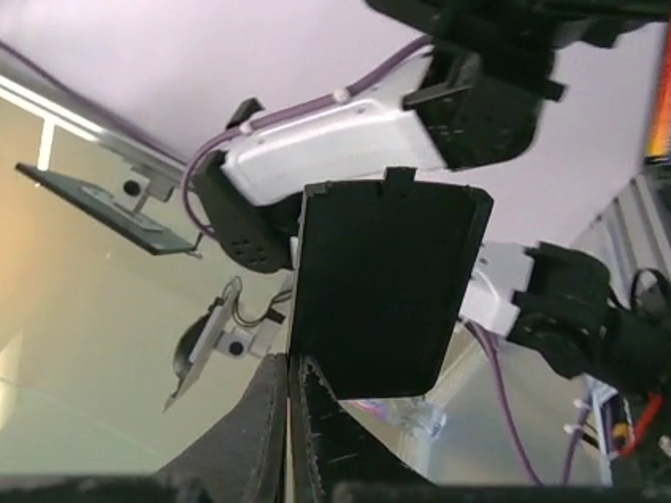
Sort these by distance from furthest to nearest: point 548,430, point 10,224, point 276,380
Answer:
1. point 10,224
2. point 548,430
3. point 276,380

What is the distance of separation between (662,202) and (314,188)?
0.680 meters

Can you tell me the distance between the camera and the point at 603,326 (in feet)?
1.643

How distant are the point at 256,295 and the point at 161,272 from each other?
1.395 feet

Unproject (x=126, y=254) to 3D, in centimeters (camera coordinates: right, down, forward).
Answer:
(-45.9, 0.7, 133.5)

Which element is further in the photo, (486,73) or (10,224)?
(10,224)

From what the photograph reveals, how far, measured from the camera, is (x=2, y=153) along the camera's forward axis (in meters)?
1.240

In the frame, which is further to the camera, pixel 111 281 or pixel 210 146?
pixel 111 281

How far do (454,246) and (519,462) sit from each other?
62.1 centimetres

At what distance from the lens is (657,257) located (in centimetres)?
64.0

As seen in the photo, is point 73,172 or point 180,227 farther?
point 73,172

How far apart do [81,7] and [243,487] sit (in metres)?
0.873

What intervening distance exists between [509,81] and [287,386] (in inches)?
10.25

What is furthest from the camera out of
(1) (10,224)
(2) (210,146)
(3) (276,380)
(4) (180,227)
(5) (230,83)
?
(1) (10,224)

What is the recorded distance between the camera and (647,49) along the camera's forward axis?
0.686 metres

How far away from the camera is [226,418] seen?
9.8 centimetres

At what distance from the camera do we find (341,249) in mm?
129

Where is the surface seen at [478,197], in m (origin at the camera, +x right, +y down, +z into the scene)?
(0.029, -0.011, 0.129)

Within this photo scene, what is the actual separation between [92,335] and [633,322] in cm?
129.5

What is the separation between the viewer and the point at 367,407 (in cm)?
102.4

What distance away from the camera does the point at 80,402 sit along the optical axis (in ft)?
5.394

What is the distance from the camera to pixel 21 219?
1330 mm

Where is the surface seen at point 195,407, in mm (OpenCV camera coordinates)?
(-361, 402, 1563)
